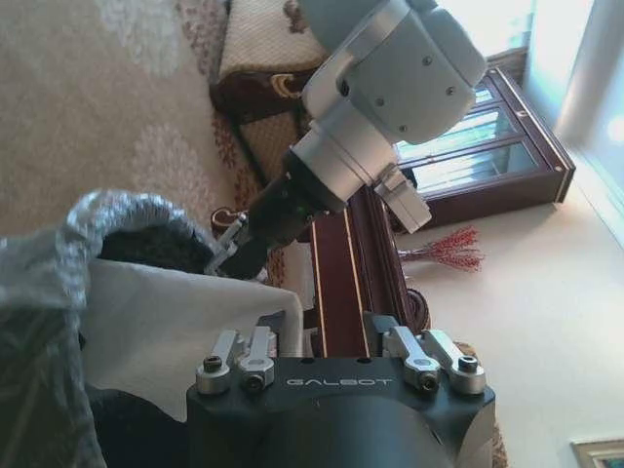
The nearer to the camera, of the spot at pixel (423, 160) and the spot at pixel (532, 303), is the spot at pixel (532, 303).
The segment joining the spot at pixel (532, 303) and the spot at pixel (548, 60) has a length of 2.25 metres.
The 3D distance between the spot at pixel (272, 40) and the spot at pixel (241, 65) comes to 0.16 metres.
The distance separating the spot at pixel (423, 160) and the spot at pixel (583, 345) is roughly 1.88 metres.
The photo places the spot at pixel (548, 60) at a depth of 3.46 metres.
